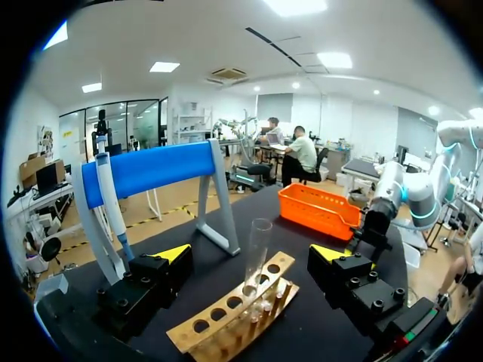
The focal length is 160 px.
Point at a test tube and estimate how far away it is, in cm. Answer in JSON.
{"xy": [260, 233], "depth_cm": 15.0}
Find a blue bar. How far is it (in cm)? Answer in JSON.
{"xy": [145, 170], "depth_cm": 22.4}
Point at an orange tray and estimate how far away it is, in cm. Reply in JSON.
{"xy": [324, 211], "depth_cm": 43.5}
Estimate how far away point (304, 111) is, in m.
4.866
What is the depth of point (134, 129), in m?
4.200
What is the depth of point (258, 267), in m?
0.172
